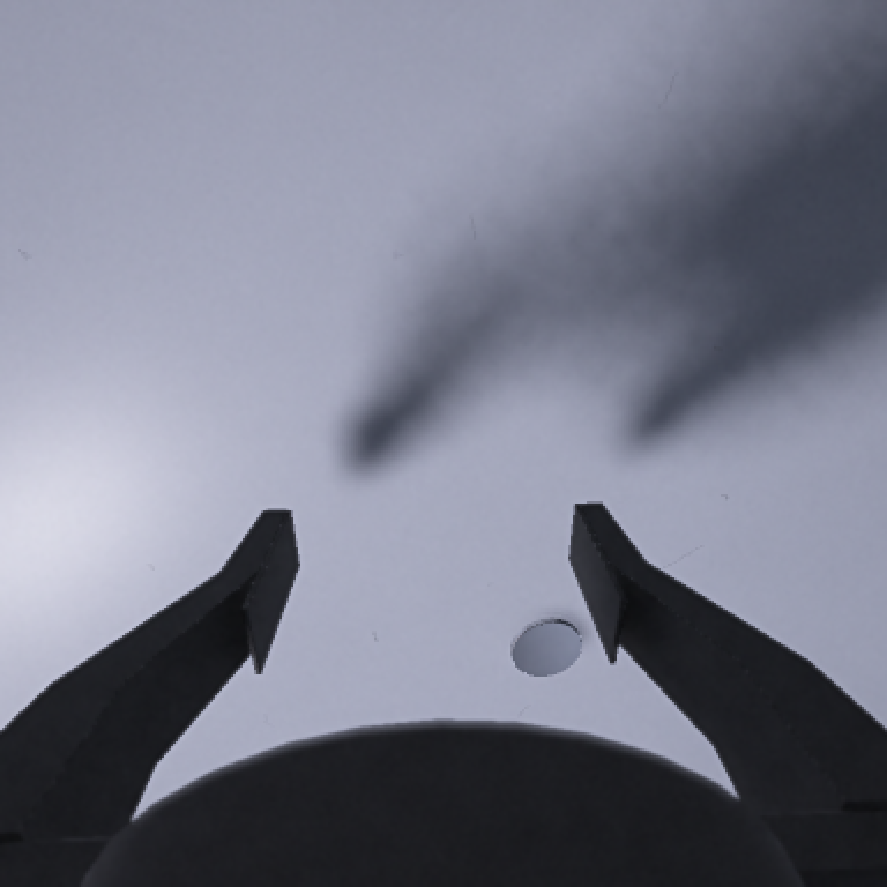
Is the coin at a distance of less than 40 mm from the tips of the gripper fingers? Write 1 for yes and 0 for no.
0

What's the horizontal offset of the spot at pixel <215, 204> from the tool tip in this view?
Left: 44 mm

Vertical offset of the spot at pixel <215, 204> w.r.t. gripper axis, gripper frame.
Up: 68 mm

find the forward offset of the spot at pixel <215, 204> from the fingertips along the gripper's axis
21 mm

